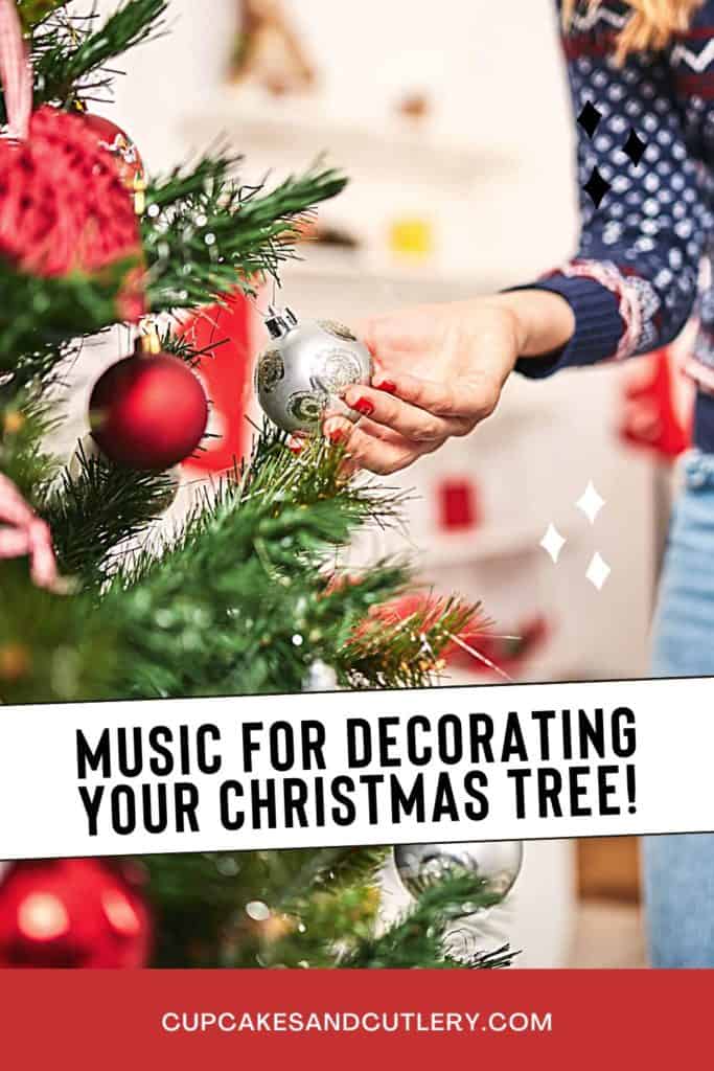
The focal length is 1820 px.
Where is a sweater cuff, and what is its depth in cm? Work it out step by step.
Pixel: (586, 325)
Edge pixels: (542, 378), (600, 283)
Apparent span = √((600 − 542)² + (378 − 283)²) = 111 px
Real span ≈ 6.8 cm
Distance = focal length × real span / apparent span = 1820 × 6.8 / 111 = 111.5 cm
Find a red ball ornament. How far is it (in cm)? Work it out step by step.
Pixel: (147, 411)
Edge pixels: (92, 435), (203, 389)
Apparent span = √((203 − 92)² + (435 − 389)²) = 120 px
Real span ≈ 5.7 cm
Distance = focal length × real span / apparent span = 1820 × 5.7 / 120 = 86.5 cm
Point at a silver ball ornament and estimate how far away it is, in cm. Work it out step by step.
Pixel: (308, 369)
Edge pixels: (274, 423), (339, 323)
Apparent span = √((339 − 274)² + (423 − 323)²) = 119 px
Real span ≈ 6.0 cm
Distance = focal length × real span / apparent span = 1820 × 6.0 / 119 = 91.8 cm
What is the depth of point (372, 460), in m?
0.963
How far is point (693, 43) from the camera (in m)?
1.150
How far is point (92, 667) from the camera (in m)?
0.760
